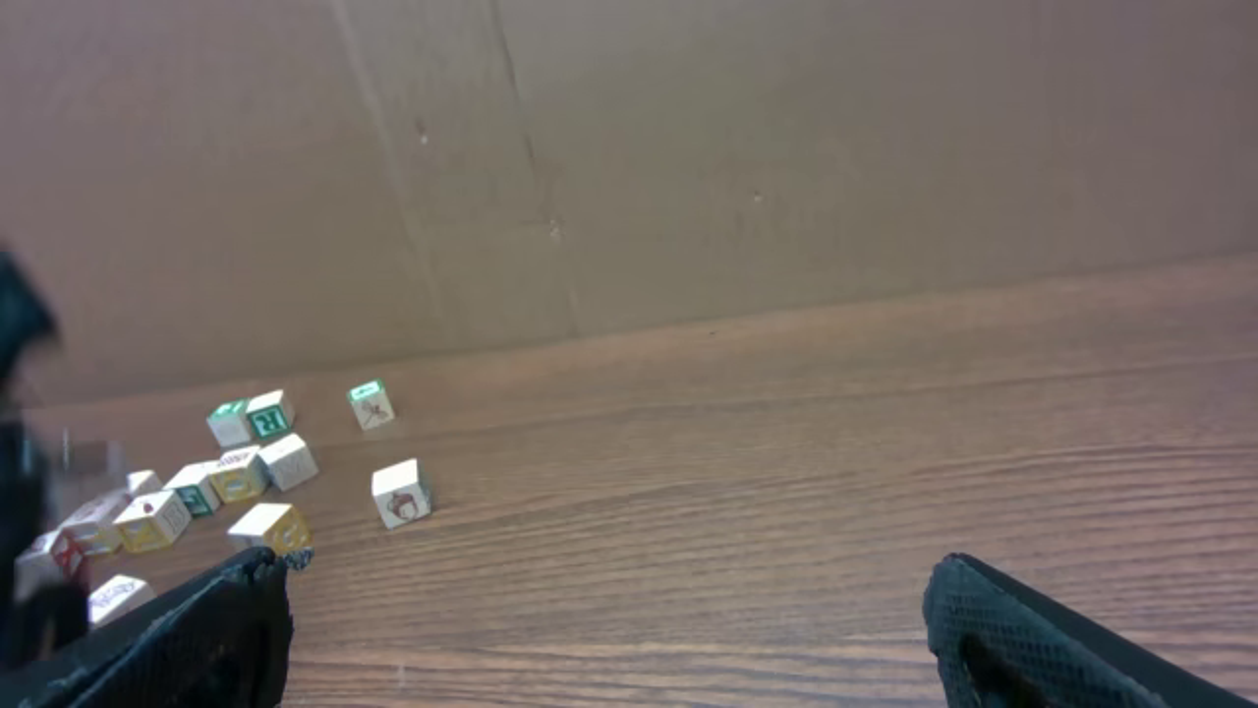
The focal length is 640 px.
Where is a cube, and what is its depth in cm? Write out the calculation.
Position in the image: (400, 488)
Edges: (392, 467), (411, 519)
Apparent size = √((411 − 392)² + (519 − 467)²) = 55 px
Actual size ≈ 3.7 cm
Depth = focal length × actual size / apparent size = 640 × 3.7 / 55 = 43.1 cm
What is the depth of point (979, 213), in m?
0.548
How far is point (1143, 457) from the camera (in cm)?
34.5
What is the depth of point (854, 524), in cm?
34.5
